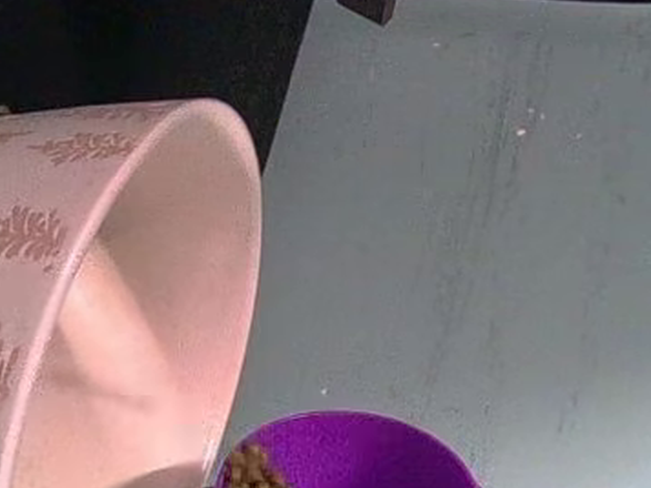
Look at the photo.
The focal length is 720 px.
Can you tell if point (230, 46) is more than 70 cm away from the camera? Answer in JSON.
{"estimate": false}
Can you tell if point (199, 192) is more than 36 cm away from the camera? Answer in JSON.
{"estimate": false}
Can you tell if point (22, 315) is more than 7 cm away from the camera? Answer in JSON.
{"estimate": true}
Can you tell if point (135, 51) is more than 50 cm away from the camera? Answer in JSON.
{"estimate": false}
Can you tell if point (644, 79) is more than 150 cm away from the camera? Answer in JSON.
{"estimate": false}
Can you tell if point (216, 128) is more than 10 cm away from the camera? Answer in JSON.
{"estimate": true}
